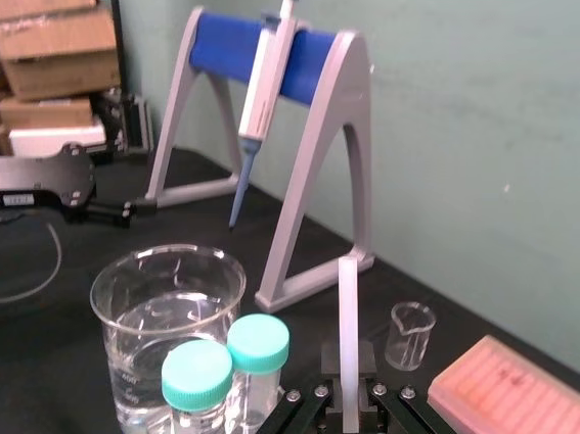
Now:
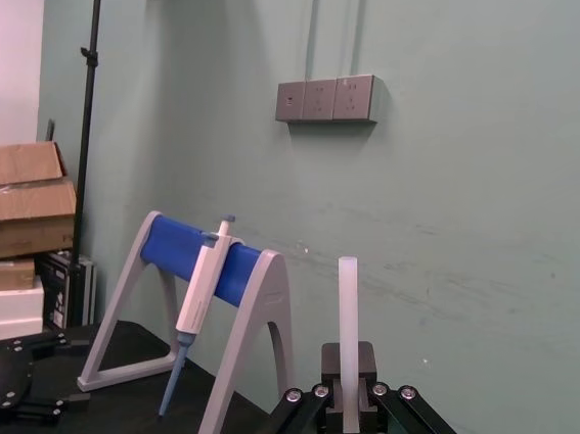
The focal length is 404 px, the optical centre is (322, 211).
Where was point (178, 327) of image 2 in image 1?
[241, 132]
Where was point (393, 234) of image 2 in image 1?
[484, 39]
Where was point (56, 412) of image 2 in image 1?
[126, 213]
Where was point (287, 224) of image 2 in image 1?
hidden
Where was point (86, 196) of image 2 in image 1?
[124, 29]
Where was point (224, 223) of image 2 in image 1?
[287, 0]
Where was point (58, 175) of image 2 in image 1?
[92, 2]
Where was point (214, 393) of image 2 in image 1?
[287, 201]
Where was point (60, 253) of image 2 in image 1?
[112, 92]
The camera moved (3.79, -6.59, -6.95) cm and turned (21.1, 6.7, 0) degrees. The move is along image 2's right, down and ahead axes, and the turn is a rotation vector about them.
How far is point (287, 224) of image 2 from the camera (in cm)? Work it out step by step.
Match in image 1: hidden, so can't triangulate
Depth by eye: about 95.5 cm
